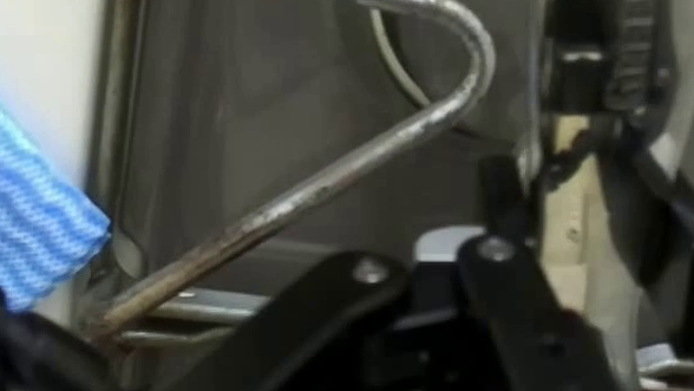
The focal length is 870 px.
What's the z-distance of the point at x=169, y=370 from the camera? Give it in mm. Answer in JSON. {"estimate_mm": 269}
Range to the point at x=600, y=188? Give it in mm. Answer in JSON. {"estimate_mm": 157}
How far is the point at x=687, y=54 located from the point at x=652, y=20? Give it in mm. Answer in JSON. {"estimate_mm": 10}
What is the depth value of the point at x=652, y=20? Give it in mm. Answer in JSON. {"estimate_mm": 141}
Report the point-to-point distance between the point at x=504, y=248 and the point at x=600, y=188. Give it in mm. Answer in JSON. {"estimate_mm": 38}
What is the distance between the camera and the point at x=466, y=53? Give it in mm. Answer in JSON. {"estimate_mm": 243}
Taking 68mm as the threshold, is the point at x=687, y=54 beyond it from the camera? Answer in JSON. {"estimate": true}
